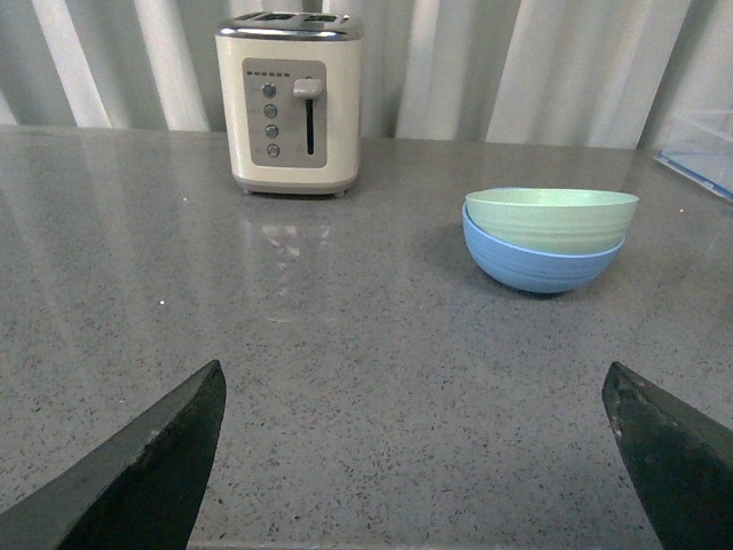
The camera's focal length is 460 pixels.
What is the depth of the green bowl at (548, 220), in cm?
35.1
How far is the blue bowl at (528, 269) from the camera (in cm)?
36.5
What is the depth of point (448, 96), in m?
0.752
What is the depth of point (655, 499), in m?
0.085
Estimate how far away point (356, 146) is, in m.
0.527
